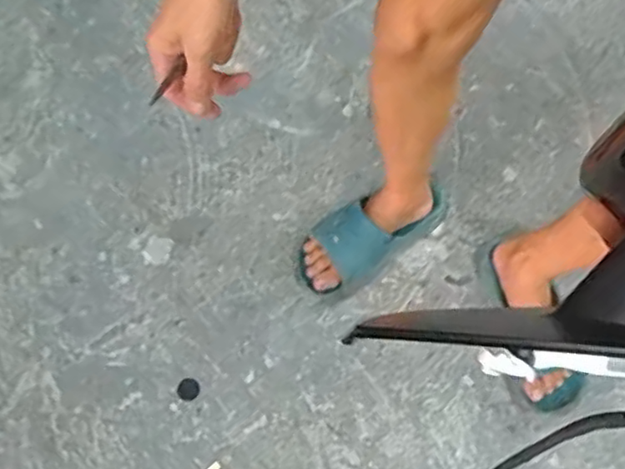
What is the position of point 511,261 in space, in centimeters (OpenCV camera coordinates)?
(27.4, 3.7, 87.5)

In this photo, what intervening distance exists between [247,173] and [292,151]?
84 millimetres

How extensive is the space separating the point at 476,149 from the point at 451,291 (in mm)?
251

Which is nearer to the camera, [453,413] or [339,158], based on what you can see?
[453,413]

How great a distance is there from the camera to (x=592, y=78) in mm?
1103

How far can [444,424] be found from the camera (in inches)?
35.33

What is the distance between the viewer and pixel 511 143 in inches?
41.68

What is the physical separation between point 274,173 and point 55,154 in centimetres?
35.9

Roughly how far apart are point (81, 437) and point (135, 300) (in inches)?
8.03

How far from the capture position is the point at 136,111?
106.1cm

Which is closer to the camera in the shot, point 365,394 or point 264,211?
point 365,394

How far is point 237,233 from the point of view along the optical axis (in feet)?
3.246

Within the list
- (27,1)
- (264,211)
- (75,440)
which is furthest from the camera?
(27,1)

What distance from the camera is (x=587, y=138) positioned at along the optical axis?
1064mm

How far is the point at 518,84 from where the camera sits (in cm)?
109.9

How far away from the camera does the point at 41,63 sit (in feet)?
3.584

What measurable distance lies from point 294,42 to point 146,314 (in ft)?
1.752

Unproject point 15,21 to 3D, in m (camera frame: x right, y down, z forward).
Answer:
(-0.524, -0.376, 1.125)

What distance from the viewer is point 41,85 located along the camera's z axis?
42.50 inches

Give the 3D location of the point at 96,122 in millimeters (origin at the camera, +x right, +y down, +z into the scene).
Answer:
(-360, -187, 1062)

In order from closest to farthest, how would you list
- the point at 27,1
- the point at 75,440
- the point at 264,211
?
the point at 75,440, the point at 264,211, the point at 27,1

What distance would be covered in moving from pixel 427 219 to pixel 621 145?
25.90 inches
